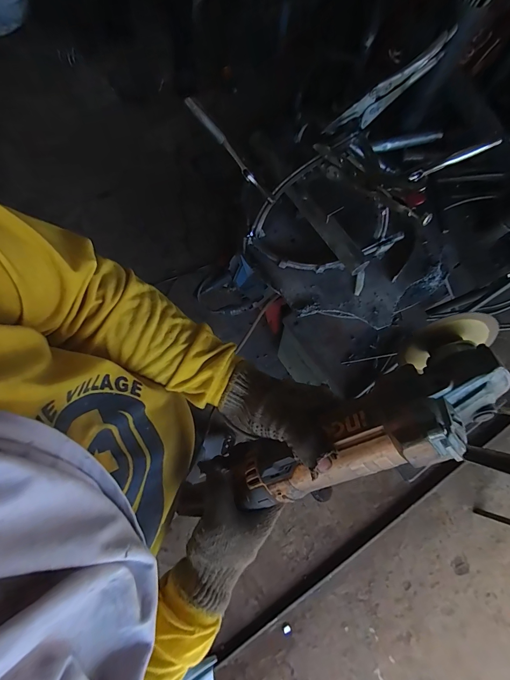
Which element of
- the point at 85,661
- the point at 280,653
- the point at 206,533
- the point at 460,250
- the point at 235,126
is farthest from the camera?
the point at 235,126

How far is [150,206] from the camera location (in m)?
1.626

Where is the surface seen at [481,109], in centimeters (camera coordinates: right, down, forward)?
(42.5, -43.3, 60.7)

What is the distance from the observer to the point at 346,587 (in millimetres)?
1154

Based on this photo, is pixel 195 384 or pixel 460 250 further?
pixel 460 250

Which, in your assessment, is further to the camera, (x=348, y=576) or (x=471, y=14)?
(x=348, y=576)

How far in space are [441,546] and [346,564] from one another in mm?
382

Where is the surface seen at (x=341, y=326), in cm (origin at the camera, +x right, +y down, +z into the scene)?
(22.2, -3.5, 82.8)

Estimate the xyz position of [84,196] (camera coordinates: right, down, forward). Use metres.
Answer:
(-0.822, -0.692, 1.561)

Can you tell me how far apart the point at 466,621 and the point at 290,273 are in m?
1.521

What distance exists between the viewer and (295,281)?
1.706 feet

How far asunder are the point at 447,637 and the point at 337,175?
1589 mm

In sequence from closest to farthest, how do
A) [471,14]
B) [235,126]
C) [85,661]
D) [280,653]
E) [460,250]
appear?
1. [85,661]
2. [471,14]
3. [460,250]
4. [280,653]
5. [235,126]

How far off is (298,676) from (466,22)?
1.731m

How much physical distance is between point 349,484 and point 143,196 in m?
1.607

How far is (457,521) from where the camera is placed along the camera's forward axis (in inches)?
48.62

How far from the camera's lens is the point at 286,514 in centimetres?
121.1

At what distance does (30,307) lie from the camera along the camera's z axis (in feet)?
0.753

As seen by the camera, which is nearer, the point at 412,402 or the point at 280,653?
the point at 412,402

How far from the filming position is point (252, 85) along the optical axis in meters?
1.528

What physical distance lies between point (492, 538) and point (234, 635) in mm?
1013

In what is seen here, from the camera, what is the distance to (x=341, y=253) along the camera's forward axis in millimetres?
495

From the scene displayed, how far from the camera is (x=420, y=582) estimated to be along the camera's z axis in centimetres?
118.1
